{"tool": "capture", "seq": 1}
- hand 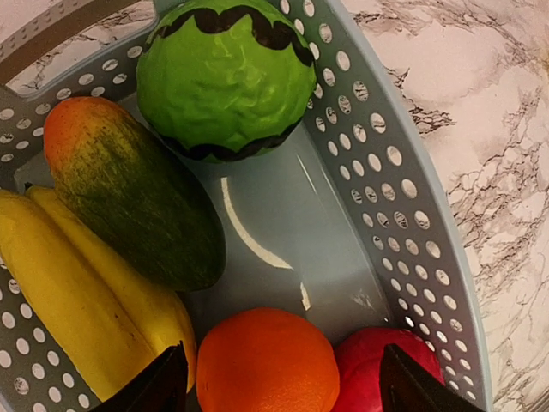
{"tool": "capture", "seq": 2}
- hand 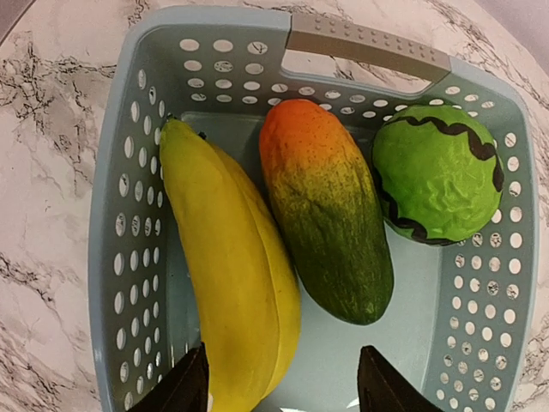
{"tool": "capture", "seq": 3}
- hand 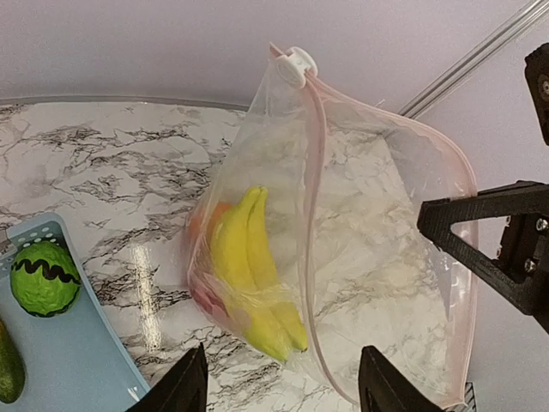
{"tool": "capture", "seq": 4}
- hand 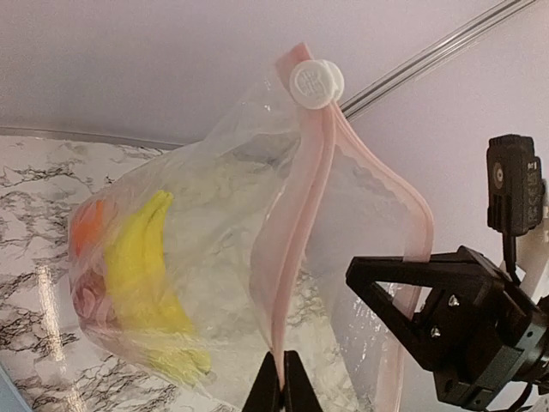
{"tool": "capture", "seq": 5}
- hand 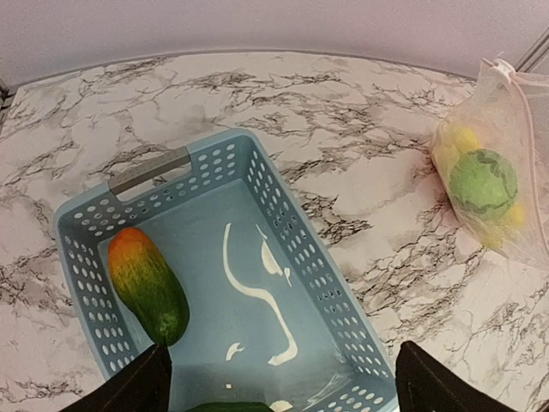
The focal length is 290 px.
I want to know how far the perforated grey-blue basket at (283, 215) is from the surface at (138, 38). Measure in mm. 391
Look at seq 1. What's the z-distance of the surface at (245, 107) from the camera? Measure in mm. 98
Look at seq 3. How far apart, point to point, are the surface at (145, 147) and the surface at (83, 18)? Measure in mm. 220
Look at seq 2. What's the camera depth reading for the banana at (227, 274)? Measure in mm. 104
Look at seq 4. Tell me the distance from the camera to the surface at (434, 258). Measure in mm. 159
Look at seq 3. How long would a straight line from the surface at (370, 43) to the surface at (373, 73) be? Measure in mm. 88
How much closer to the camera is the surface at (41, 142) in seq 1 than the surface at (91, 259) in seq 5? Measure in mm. 119
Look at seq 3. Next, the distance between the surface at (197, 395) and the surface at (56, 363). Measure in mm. 292
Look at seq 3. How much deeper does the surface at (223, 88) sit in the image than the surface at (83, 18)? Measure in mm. 223
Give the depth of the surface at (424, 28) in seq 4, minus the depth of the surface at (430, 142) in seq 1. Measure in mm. 276
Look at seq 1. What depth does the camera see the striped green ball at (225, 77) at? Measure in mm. 90
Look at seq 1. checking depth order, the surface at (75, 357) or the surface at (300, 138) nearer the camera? surface at (75, 357)
